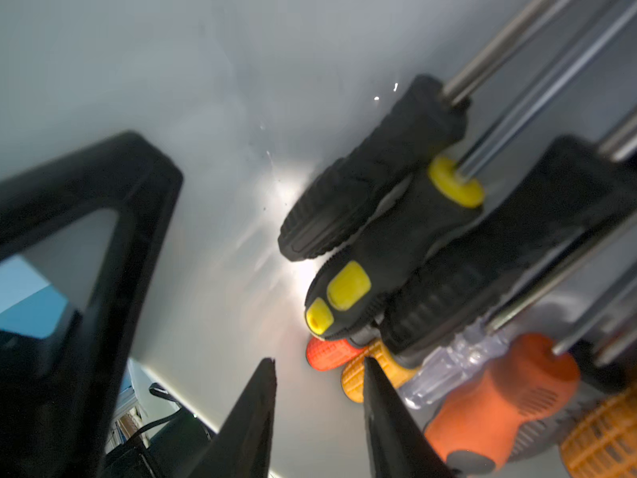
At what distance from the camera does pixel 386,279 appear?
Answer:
0.086 m.
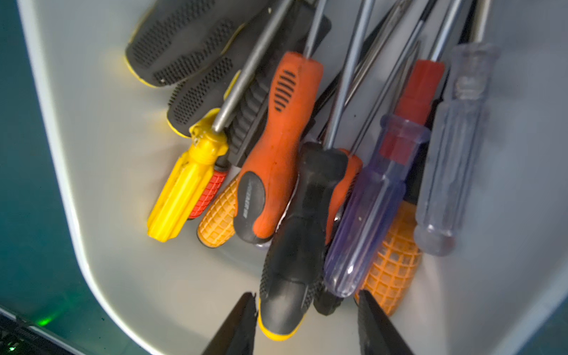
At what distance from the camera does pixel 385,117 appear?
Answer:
0.105 m.
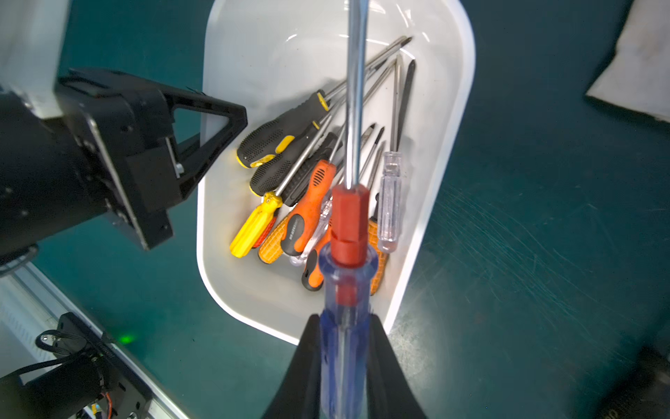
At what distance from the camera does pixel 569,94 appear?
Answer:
0.185 m.
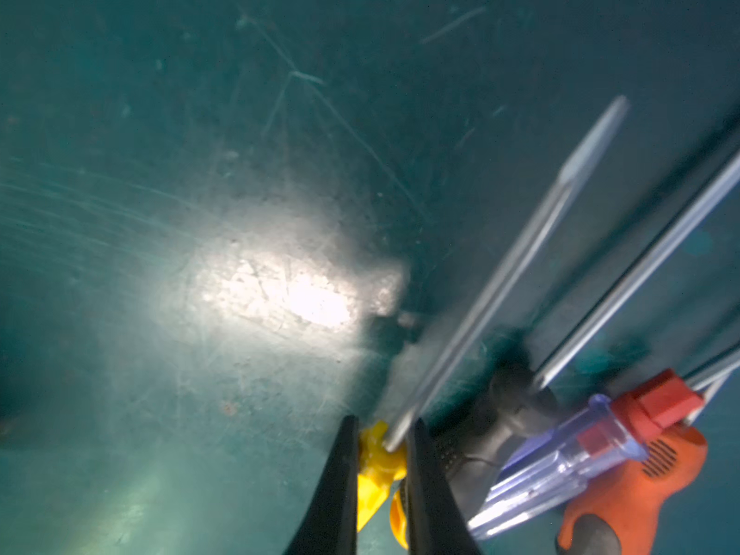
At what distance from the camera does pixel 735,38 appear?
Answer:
0.068 m.
